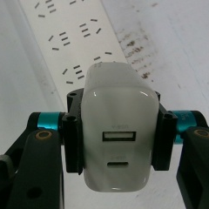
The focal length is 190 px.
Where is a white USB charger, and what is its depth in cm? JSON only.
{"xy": [118, 130], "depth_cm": 8.2}
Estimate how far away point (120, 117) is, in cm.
8.0
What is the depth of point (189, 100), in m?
0.243
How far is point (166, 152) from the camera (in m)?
0.086
